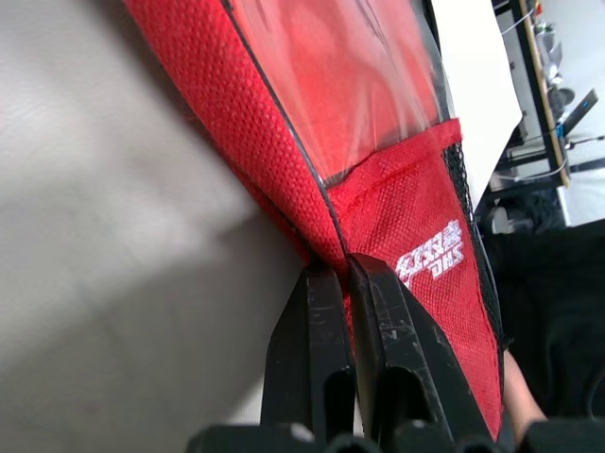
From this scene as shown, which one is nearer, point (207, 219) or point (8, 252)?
point (8, 252)

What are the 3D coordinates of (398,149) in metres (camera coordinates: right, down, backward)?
(0.033, -0.027, -0.126)

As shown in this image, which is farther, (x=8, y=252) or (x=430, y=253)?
(x=430, y=253)

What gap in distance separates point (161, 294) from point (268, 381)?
0.103 ft

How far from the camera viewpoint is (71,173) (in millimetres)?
69

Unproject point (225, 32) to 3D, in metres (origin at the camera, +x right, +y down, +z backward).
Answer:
(-0.014, -0.035, -0.065)

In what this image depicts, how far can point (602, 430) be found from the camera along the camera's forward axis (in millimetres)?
50

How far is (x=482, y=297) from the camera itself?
0.155 metres

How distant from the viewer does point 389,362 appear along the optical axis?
0.199ft

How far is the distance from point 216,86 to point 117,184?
2.8 centimetres

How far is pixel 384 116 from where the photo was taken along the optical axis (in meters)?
0.136

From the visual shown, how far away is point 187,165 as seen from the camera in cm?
8.6

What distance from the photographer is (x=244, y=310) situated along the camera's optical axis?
3.69 inches

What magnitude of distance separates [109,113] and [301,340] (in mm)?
59

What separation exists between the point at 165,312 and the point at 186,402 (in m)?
0.020

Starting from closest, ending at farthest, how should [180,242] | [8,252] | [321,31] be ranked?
[8,252] < [180,242] < [321,31]

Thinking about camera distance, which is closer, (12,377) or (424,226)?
(12,377)

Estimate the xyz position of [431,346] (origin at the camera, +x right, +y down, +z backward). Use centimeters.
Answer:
(2.3, 2.1, -6.5)

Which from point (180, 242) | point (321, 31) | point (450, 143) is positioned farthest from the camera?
point (450, 143)

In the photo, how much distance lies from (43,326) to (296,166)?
0.055m

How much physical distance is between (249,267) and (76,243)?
4.1cm

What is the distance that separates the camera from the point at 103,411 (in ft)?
0.225

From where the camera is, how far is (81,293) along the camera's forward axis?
2.68 inches
